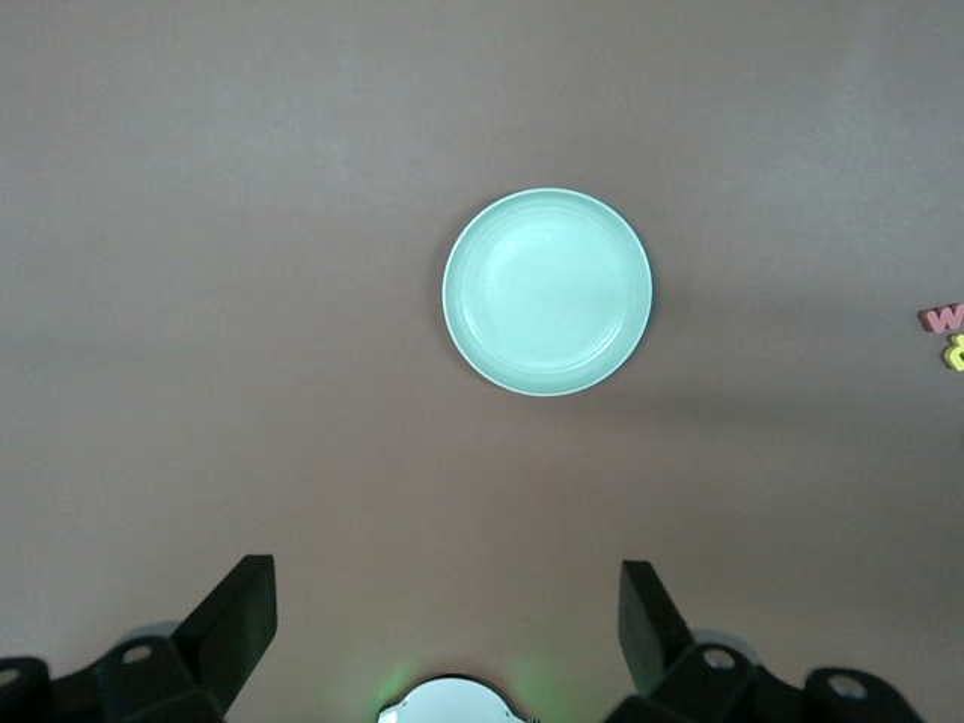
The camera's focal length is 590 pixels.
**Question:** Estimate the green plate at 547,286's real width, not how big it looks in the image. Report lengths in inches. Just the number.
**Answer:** 7.8

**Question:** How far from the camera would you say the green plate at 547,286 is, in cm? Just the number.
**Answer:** 57.7

